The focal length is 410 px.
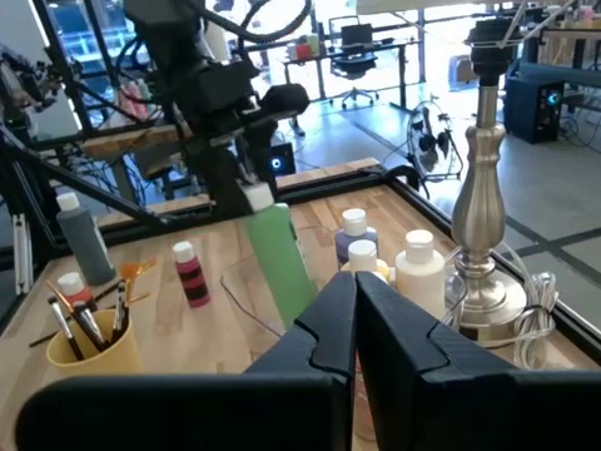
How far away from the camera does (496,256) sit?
576mm

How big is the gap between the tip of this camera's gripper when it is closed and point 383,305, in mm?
26

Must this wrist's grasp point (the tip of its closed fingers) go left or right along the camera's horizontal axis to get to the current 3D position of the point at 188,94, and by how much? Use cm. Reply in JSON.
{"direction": "left", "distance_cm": 12.0}

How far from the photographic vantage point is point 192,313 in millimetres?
611

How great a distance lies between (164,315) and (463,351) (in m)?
0.61

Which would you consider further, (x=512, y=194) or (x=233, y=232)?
(x=512, y=194)

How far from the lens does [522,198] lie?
8.040 feet

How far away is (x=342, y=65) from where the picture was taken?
3916 mm

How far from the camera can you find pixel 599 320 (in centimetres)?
150.9

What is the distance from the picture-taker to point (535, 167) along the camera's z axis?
9.205 feet

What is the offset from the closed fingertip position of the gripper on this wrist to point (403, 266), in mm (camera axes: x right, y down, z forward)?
(84, 21, 284)

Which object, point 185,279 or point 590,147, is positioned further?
point 590,147

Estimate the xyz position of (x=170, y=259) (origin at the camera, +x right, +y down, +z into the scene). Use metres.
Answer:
(-0.236, 0.063, 0.761)

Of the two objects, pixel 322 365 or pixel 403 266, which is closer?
pixel 322 365

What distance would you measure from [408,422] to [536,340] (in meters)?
0.44

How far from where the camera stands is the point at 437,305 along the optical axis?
406mm

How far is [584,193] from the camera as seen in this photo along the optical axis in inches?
93.56

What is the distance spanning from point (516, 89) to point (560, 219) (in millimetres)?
1408

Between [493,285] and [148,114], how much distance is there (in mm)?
1759

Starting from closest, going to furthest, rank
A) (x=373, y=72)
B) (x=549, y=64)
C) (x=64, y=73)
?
(x=64, y=73) → (x=549, y=64) → (x=373, y=72)

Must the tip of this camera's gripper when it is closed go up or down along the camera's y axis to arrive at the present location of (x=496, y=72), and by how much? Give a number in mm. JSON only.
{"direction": "up", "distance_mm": 160}

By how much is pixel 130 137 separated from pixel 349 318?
1.75 metres

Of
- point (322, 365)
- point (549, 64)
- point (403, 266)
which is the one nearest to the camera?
point (322, 365)

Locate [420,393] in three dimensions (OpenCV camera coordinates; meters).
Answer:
(0.018, 0.025, 0.060)

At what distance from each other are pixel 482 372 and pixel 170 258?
2.488ft

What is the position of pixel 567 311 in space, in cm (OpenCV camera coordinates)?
(31.4, 10.1, 46.0)

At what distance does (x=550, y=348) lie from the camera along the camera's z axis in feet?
1.42
